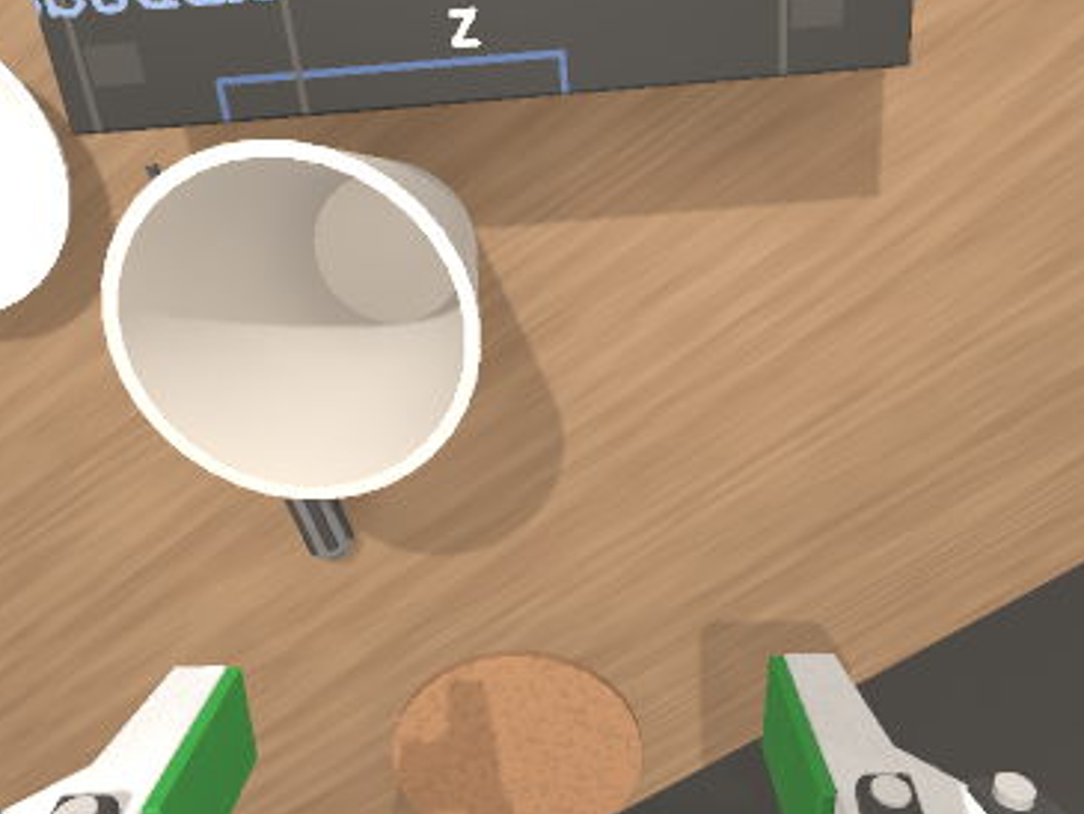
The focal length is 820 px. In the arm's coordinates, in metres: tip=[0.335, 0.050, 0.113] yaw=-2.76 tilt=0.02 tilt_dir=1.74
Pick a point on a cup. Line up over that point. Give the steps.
Cup: at (295, 316)
Going straight down, the gripper lands at: (541, 383)
Offset right in the image: about -0.067 m
Offset up in the image: about 0.031 m
Image right, in the arm's axes = (cos(yaw), sin(yaw)) = (cos(-2.76), sin(-2.76)) = (-0.928, -0.372)
Image up, in the arm's axes = (-sin(yaw), cos(yaw)) = (0.372, -0.928)
Move = offset right * image right + offset up * image up = -0.067 * (-0.928, -0.372) + 0.031 * (0.372, -0.928) = (0.074, -0.004) m
Goal = tip + move = (0.335, 0.050) + (0.074, -0.004) = (0.409, 0.046) m
Distance to move = sqrt(0.074^2 + (-0.004)^2) = 0.074 m
Lined up already (within 0.02 m)? 0.074 >= 0.02, so no
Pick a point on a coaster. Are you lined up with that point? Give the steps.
Coaster: at (518, 750)
Going straight down, the gripper lands at: (541, 383)
Offset right in the image: about -0.013 m
Offset up in the image: about -0.152 m
Image right, in the arm's axes = (cos(yaw), sin(yaw)) = (cos(-2.76), sin(-2.76)) = (-0.928, -0.372)
Image up, in the arm's axes = (-sin(yaw), cos(yaw)) = (0.372, -0.928)
Move = offset right * image right + offset up * image up = -0.013 * (-0.928, -0.372) + (-0.152) * (0.372, -0.928) = (-0.044, 0.146) m
Goal = tip + move = (0.335, 0.050) + (-0.044, 0.146) = (0.291, 0.196) m
Distance to move = sqrt((-0.044)^2 + 0.146^2) = 0.152 m
Lined up (within 0.02 m)? 0.152 >= 0.02, so no
